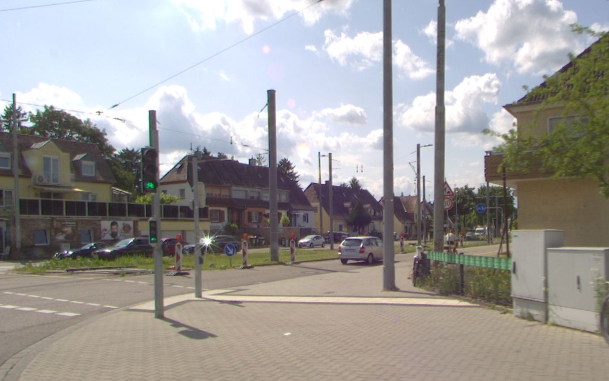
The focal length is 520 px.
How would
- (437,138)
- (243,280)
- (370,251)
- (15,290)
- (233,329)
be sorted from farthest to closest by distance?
1. (370,251)
2. (243,280)
3. (437,138)
4. (15,290)
5. (233,329)

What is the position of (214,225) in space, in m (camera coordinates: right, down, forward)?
(-10.37, 4.03, 62.96)

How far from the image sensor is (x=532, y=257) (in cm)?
792

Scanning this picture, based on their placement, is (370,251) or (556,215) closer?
(556,215)

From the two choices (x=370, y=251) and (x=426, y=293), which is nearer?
(x=426, y=293)

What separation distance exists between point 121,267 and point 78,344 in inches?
753

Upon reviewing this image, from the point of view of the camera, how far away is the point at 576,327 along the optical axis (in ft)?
22.8

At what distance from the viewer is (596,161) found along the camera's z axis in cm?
797

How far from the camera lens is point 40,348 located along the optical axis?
7678 millimetres

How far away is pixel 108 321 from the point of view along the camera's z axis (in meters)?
9.81

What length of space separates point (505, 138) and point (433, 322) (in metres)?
3.37

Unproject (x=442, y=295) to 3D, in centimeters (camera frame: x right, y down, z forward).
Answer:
(322, 232, 1179)

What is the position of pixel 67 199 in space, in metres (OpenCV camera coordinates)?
(-20.27, 0.81, 47.65)

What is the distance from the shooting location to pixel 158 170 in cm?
1027

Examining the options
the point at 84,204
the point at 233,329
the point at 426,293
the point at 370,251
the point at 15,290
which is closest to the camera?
the point at 233,329

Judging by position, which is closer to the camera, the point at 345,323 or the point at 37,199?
the point at 345,323

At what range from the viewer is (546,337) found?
21.7ft

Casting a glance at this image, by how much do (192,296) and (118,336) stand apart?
5612 millimetres

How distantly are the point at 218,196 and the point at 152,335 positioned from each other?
5706 cm

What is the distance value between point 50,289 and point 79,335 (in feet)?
28.1

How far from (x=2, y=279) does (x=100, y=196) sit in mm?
31380

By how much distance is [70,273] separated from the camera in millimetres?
23143

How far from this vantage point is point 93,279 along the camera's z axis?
63.6 ft
